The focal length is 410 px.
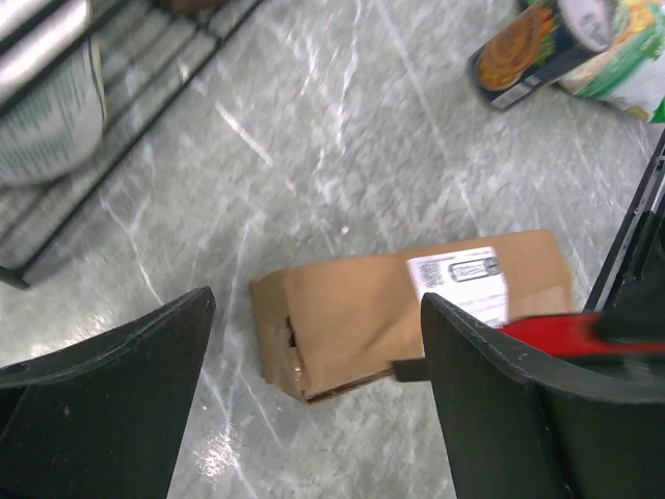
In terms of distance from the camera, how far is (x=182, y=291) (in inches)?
10.51

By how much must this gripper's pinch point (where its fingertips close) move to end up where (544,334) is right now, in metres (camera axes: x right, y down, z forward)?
(0.091, 0.015, 0.011)

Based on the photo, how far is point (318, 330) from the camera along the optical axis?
0.726 ft

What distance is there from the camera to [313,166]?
1.076 feet

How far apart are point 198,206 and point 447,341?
216mm

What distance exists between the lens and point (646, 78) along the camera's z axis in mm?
472

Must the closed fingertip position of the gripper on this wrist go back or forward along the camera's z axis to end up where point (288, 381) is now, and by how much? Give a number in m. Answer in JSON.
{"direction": "forward", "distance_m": 0.078}

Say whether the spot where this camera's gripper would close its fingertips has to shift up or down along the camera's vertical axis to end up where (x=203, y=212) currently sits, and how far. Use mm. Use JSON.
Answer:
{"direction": "up", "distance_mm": 45}

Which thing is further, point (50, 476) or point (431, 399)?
point (431, 399)

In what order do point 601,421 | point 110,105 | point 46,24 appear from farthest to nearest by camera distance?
1. point 110,105
2. point 46,24
3. point 601,421

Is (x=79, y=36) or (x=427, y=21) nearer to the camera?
(x=79, y=36)

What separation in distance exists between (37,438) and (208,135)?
0.26 meters

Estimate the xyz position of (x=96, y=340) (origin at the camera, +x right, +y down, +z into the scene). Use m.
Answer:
(-0.055, 0.021, 0.095)

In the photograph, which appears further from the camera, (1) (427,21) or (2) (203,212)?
(1) (427,21)

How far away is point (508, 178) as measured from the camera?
42.8cm

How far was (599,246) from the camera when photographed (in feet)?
1.56

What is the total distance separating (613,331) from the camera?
13.9cm

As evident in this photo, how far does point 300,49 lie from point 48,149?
0.726 feet

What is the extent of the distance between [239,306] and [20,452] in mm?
222

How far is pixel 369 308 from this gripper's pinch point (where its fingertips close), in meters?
0.09

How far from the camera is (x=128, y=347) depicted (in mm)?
90

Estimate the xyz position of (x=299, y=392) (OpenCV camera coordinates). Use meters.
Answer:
(-0.017, 0.075, 0.217)

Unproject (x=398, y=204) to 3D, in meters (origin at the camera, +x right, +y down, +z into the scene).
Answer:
(0.059, -0.042, 0.358)

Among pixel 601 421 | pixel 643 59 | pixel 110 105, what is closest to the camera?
pixel 601 421

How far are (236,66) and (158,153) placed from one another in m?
0.10

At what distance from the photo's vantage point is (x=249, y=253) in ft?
0.96

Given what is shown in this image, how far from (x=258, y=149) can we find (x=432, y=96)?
0.20 m
